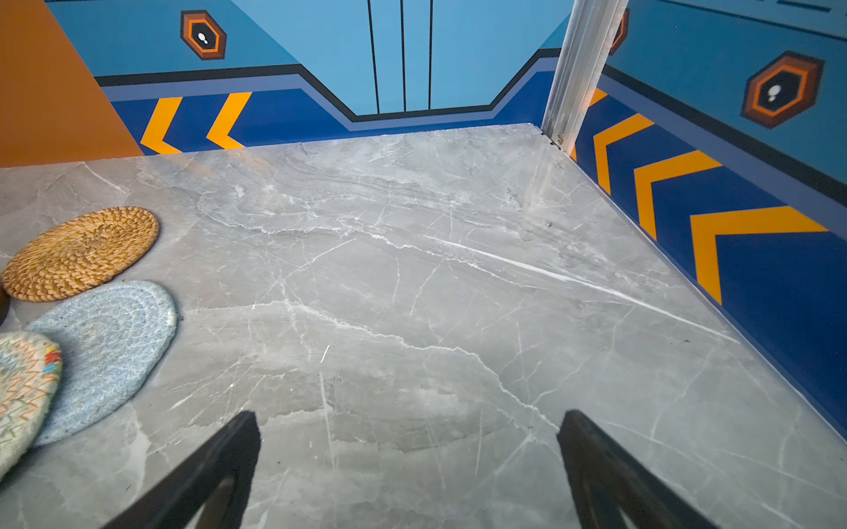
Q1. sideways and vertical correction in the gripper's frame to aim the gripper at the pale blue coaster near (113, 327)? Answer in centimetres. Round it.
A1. 21cm left / 5cm down

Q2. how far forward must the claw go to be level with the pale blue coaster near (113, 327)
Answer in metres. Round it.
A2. 0.11m

